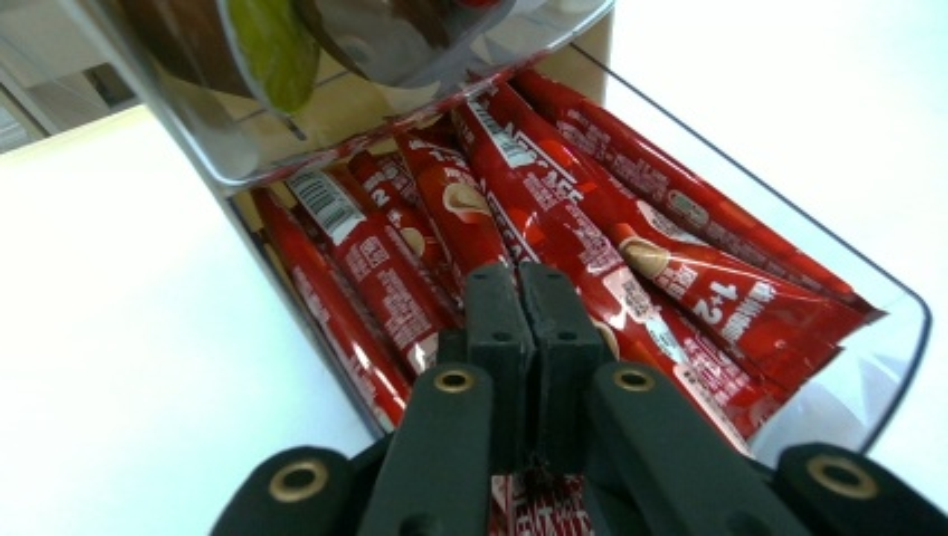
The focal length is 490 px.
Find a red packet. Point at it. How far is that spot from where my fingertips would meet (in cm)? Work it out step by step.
Where the fingertips would meet: pixel (515, 300), depth ≈ 11.4 cm
Red packet: pixel (363, 351), depth ≈ 11.6 cm
Forward = object depth − fingertip depth = 11.6 − 11.4 = 0.2 cm
Right of the fingertips ≈ -3.6 cm
Down from the fingertips ≈ 1.3 cm
Distance = √(forward² + right² + down²) = √(0.2² + (-3.6)² + 1.3²) = 3.8 cm
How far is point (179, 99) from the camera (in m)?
0.094
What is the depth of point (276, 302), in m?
0.221
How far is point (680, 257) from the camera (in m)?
0.133
